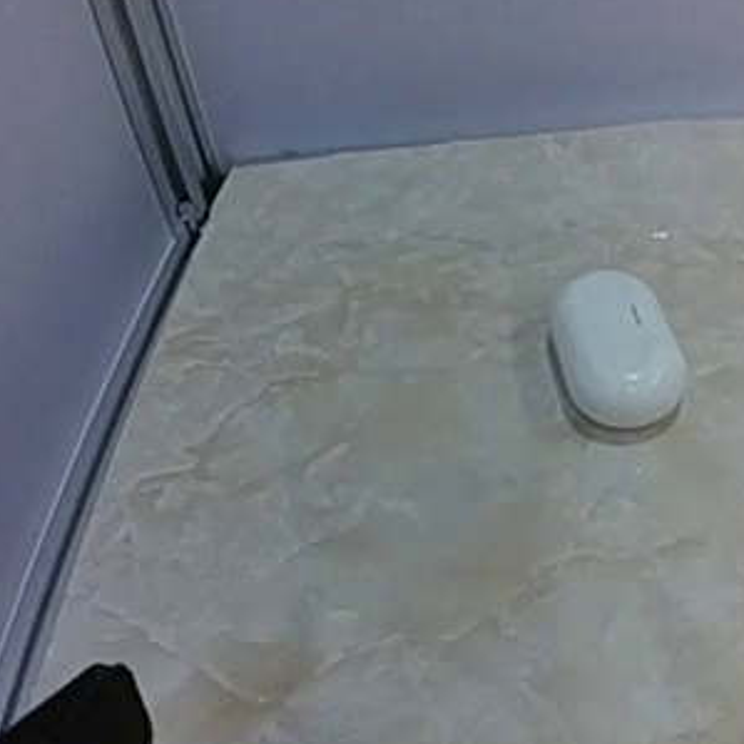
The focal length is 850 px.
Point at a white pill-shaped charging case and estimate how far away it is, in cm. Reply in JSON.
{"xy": [623, 364], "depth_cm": 26.9}
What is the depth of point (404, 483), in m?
0.27
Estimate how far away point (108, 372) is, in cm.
37.9
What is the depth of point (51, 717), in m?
0.08
